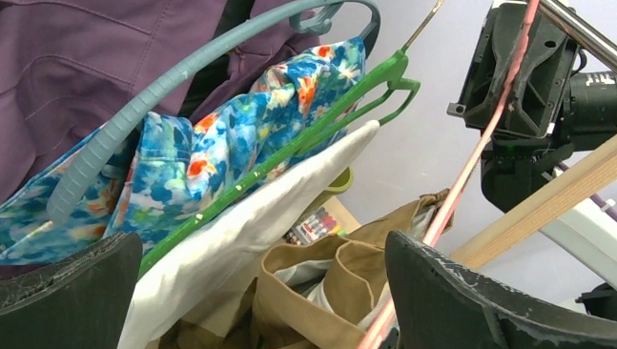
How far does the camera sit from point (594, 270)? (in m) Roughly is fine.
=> 0.48 m.
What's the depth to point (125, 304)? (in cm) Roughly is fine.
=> 13 cm.
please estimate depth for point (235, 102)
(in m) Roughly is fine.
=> 0.31 m.
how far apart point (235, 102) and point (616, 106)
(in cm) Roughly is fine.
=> 33 cm.
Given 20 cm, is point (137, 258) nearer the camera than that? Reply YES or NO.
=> YES.
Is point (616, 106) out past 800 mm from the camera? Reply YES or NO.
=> NO.
